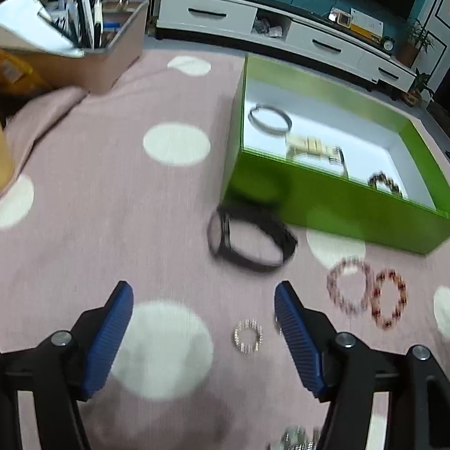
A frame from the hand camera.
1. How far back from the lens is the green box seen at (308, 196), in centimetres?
Roughly 21.1 cm.
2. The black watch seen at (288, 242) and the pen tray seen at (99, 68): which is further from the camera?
The pen tray is farther.
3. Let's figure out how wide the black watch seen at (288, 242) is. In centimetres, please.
Probably around 7.5 cm.
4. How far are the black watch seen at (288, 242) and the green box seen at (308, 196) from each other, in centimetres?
roughly 4.2 cm
